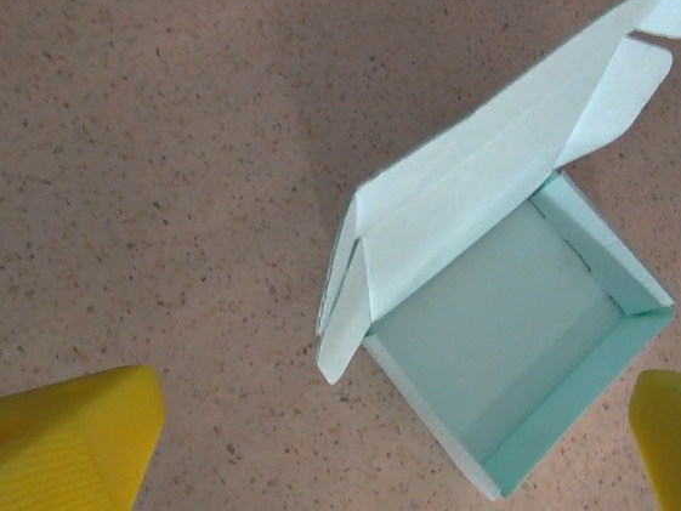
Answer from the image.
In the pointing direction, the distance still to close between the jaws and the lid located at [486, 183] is 12 cm.
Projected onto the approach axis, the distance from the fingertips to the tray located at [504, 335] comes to 16 cm.
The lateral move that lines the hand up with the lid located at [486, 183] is 4 cm right.
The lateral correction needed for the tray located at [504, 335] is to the right.
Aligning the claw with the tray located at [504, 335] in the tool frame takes 7 cm right and 12 cm down.
